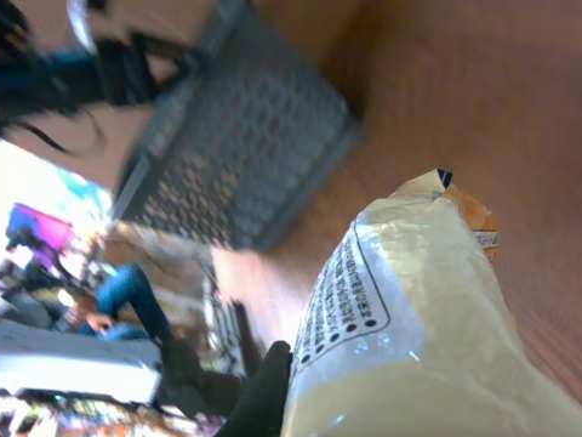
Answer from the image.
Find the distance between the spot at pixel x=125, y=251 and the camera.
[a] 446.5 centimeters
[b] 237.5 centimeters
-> b
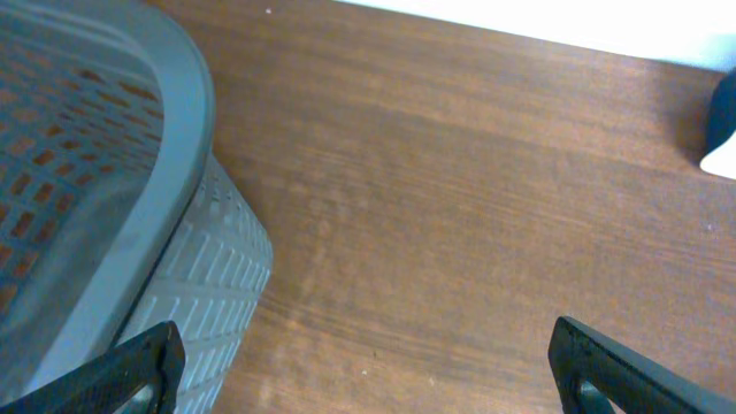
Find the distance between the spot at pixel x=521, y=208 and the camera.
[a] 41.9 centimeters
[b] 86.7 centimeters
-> a
